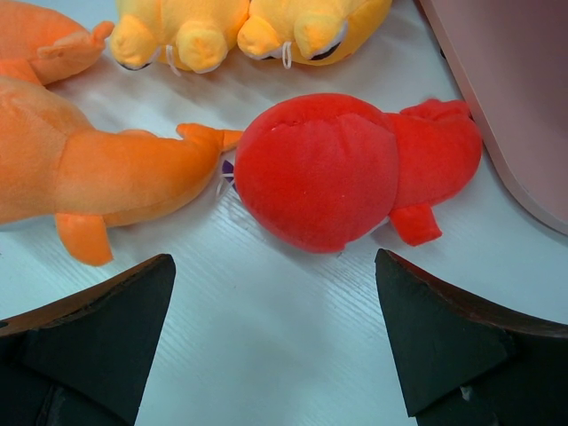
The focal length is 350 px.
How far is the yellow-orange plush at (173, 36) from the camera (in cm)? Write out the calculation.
Actual size ≈ 9.4 cm
Edge pixels: (111, 36), (236, 36)
Size in pixels = 236 - 111 = 125 px
Depth = focal length × actual size / size in pixels = 350 × 9.4 / 125 = 26.3 cm
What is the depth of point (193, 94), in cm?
32.5
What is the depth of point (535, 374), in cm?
5.4
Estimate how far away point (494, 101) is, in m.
0.283
